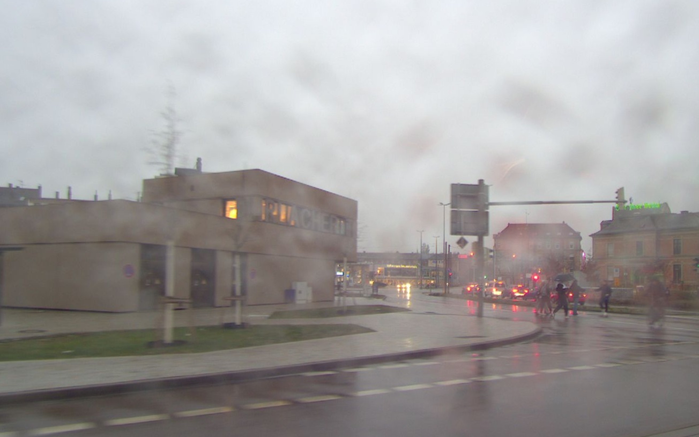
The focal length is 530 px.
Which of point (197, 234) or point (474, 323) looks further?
point (197, 234)

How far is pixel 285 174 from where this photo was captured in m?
33.1

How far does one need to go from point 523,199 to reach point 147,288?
17.9 m

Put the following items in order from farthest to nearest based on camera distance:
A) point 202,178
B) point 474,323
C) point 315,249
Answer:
point 315,249
point 202,178
point 474,323

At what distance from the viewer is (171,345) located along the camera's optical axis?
36.5 feet

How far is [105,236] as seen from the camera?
22404 millimetres

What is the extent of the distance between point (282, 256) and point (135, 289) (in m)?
11.1

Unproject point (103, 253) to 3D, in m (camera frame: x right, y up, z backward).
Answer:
(-10.25, -1.44, -22.49)

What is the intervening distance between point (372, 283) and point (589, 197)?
36.3 m

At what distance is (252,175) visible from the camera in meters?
30.8

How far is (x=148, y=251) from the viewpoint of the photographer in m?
23.1

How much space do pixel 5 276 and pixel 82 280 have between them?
17.5 feet

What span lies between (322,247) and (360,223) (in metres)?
12.2

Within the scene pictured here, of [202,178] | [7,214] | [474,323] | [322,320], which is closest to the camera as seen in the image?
[474,323]

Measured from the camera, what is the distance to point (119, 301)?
22118 mm

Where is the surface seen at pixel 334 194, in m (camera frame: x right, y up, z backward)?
(-1.09, 1.67, -39.05)

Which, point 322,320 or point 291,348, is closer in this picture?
point 291,348

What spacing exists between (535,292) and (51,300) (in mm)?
22711

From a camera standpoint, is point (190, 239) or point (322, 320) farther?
point (190, 239)

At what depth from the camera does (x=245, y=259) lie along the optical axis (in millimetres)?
29630

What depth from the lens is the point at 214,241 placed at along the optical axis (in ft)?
89.7

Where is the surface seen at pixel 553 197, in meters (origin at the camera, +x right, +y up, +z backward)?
(9.99, 0.99, -25.60)

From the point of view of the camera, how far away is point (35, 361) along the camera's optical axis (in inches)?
360
